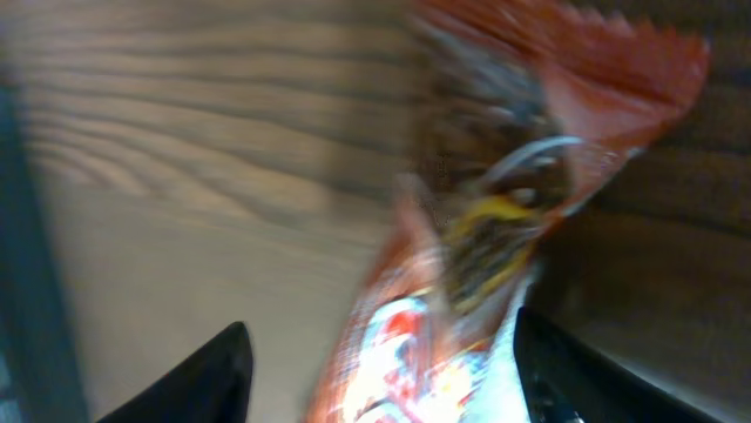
Q1. to get to the packet, which way does the gripper go and how far on each axis
Reply in plain English.
A1. 0.038 metres to the right, 0.062 metres up and 0.008 metres forward to reach the packet.

